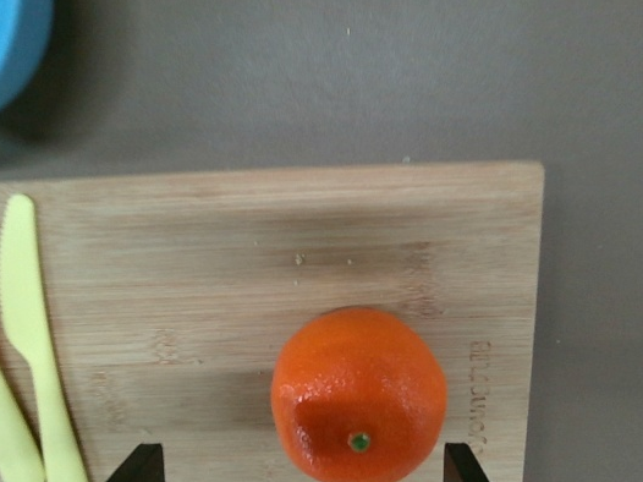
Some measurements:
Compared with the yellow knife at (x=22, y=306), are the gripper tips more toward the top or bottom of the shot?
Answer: Bottom
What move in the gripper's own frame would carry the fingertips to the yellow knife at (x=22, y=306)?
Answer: Left: 137 mm, up: 42 mm, forward: 61 mm
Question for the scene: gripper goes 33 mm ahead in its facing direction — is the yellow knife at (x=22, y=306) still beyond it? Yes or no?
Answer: Yes
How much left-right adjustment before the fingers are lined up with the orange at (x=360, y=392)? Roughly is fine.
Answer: Right: 20 mm
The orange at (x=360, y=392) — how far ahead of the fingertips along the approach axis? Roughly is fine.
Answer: About 13 mm
